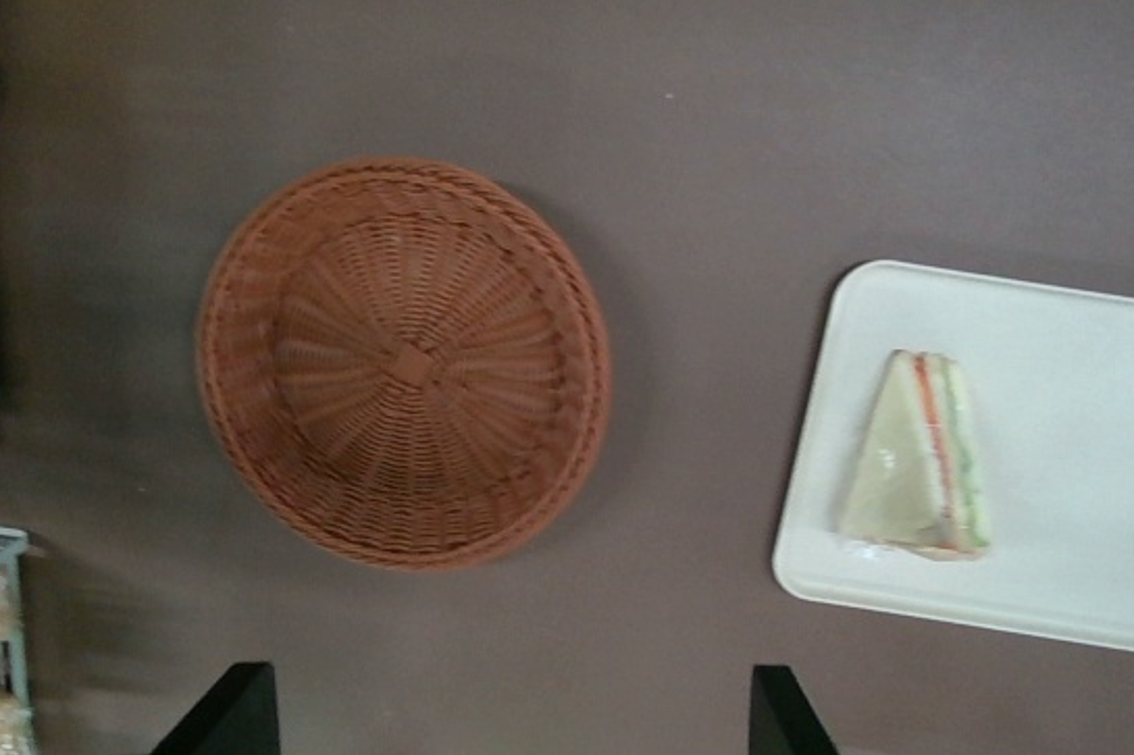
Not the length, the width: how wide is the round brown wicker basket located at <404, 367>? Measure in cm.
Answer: Approximately 29.1 centimeters.
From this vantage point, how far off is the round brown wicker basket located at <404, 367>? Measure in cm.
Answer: Approximately 59.7 centimeters.
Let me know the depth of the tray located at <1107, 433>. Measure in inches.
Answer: Approximately 23.1 inches.
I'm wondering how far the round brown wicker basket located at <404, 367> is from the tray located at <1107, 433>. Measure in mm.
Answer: Approximately 518 millimeters.
